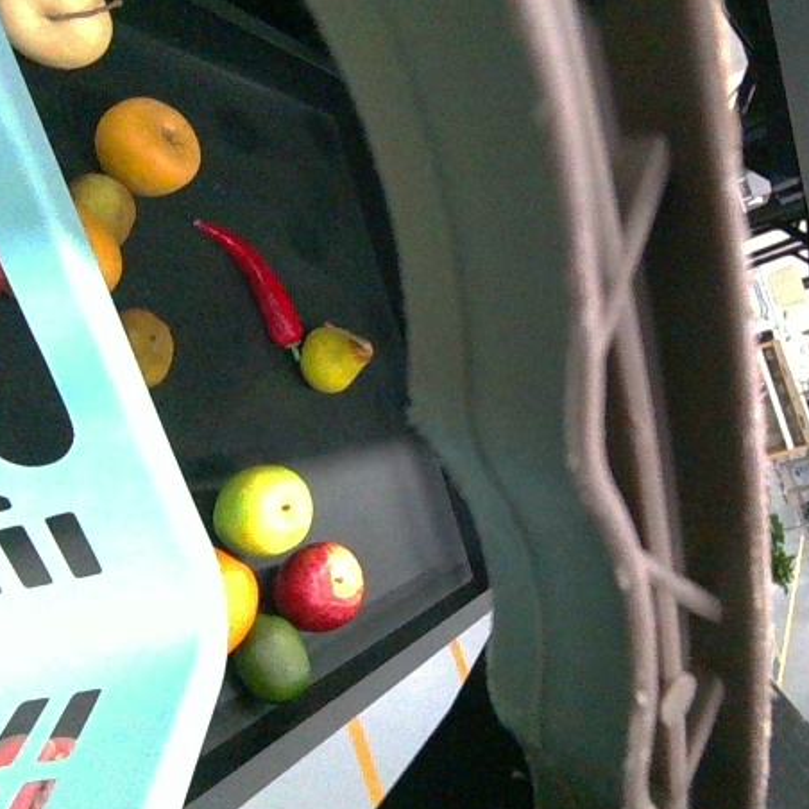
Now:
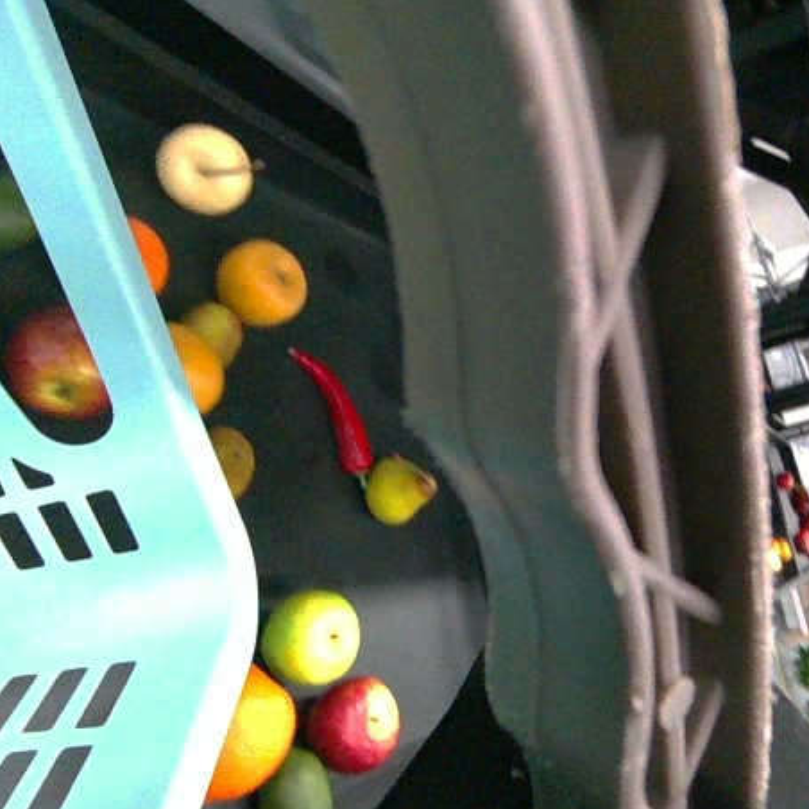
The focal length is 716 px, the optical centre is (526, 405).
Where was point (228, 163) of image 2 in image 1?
[79, 4]
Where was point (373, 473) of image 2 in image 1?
[305, 344]
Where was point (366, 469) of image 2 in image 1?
[297, 341]
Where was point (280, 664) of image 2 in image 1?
[235, 540]
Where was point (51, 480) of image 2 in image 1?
moved
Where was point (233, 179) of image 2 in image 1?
[89, 24]
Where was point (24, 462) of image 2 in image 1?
moved
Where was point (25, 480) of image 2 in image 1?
moved
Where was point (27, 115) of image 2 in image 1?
out of view
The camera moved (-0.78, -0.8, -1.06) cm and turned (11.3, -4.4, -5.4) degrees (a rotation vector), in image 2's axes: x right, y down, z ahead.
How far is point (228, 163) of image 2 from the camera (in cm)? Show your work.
Same point in image 1: (79, 4)
Lens distortion: small
Without the rotation = (79, 4) rotated by (-11.3, 4.4, 5.4) degrees = (214, 153)
Disparity in x = 214 - 228 = -14 px
Pixels from centre = 214 - 526 = -312 px
Depth = (focal length * move right - pixels from centre * move ahead) / disparity = (716 * (-0.78) - (-312) * (-1.06)) / (-14) = (-558.48 - 330.72) / (-14) = -889.2 / (-14) = 63.5 cm
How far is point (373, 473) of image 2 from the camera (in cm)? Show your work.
Same point in image 1: (305, 344)
Lens distortion: small
Without the rotation = (305, 344) rotated by (-11.3, 4.4, 5.4) degrees = (364, 468)
Disparity in x = 364 - 373 = -9 px, too small to triangulate
Depth: about 77.1 cm
